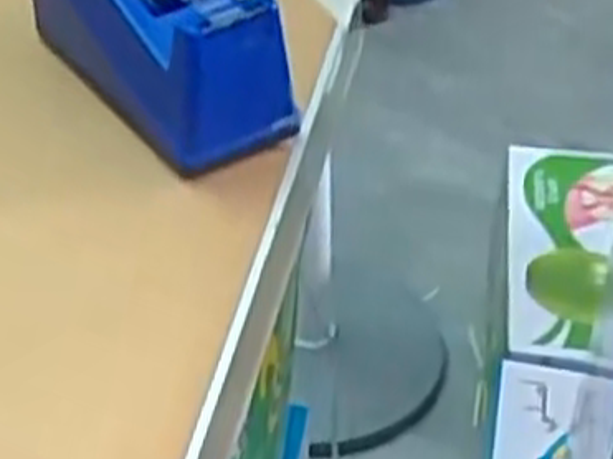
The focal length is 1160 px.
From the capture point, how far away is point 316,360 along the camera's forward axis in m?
1.21

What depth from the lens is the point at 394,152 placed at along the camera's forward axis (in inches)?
61.51

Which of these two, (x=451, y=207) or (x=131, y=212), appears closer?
(x=131, y=212)

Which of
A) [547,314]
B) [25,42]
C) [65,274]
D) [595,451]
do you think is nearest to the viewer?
[65,274]

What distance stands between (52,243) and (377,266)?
0.87 m

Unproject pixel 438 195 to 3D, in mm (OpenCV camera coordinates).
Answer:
(162, -42, 1455)

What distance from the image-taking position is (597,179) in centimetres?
115.9

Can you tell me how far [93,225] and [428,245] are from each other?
0.90 meters

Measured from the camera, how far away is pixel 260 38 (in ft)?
1.56

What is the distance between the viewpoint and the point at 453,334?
1274 mm

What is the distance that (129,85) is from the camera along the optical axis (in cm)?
50.1

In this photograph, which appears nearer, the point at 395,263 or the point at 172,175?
the point at 172,175

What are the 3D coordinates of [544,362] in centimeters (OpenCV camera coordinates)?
(19.6, 11.0, 98.1)

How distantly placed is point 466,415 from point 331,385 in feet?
0.46

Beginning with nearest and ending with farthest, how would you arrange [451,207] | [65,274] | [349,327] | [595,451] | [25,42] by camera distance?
1. [65,274]
2. [25,42]
3. [595,451]
4. [349,327]
5. [451,207]

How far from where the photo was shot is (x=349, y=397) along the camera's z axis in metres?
1.19

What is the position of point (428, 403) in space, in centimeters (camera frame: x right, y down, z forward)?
(12.5, 18.0, 121.3)

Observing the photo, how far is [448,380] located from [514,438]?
0.33 m

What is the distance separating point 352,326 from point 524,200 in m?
0.23

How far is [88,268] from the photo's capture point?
0.46m

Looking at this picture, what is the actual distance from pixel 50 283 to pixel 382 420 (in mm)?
771

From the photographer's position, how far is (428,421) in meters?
1.20

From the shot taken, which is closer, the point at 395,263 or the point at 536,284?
the point at 536,284
